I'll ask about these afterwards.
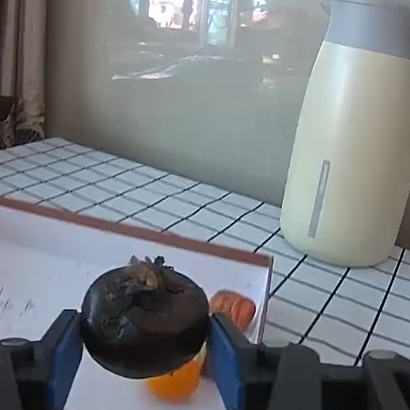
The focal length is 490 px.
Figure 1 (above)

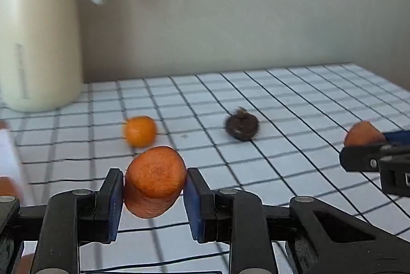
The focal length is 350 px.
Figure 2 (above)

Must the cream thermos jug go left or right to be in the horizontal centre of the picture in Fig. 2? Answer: right
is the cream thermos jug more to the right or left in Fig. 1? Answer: right
